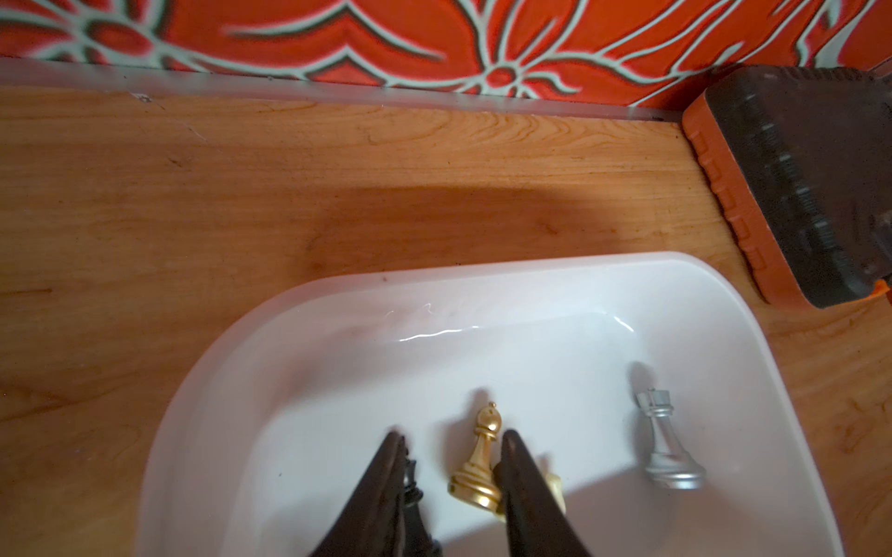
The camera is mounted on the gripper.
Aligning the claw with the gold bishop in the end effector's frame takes 0.013 m to the right and 0.050 m down.
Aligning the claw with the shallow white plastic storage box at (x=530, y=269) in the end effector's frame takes 0.031 m to the right and 0.032 m up.
